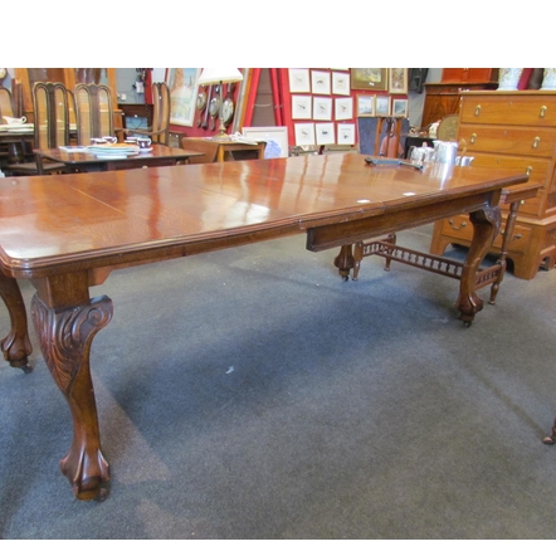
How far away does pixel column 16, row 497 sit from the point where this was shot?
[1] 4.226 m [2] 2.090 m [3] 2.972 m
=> 2
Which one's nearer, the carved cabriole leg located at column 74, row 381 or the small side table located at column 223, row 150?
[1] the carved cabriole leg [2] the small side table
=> 1
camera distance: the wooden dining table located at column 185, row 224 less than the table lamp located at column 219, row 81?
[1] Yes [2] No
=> 1
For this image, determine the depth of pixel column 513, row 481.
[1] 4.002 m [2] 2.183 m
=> 2
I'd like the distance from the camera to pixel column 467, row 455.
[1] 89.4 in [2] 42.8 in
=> 1
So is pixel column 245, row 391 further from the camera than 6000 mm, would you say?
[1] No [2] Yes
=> 1
